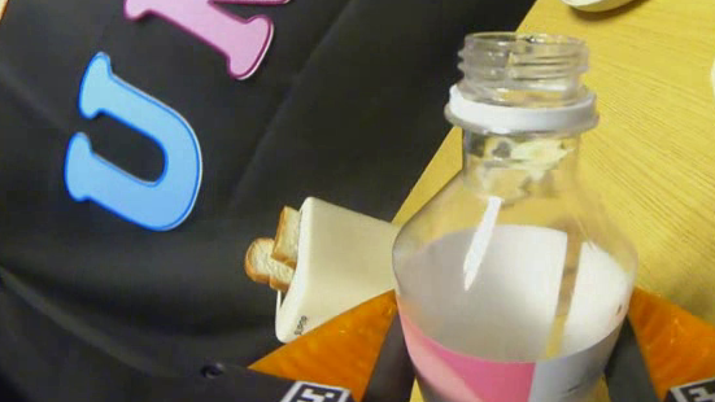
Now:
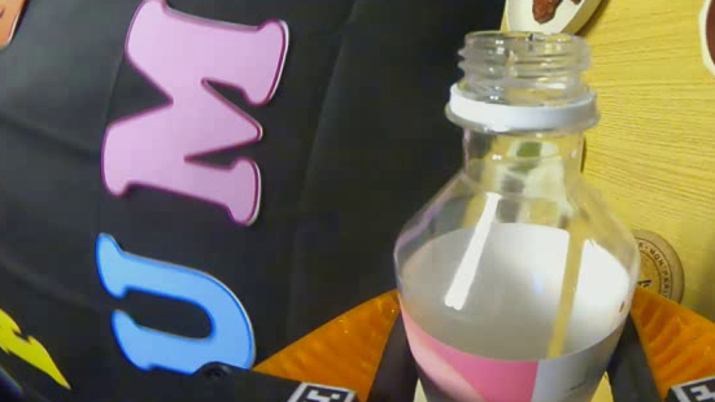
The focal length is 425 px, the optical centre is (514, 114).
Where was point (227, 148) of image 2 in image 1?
[252, 2]
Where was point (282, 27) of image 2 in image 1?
out of view
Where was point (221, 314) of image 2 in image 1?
[177, 160]
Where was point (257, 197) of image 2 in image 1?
[261, 55]
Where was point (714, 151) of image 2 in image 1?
[686, 166]
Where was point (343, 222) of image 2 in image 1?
[324, 112]
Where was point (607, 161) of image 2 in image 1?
[586, 138]
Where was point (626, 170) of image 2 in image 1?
[598, 153]
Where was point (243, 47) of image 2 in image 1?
out of view
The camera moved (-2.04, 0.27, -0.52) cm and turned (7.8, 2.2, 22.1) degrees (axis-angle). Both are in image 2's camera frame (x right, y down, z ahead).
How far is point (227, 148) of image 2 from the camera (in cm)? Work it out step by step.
In image 1: (252, 2)
Lens distortion: too large to triangulate
Depth ≈ 55.4 cm
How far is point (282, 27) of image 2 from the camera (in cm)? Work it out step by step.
In image 1: out of view, so can't triangulate
Depth ≈ 61.0 cm
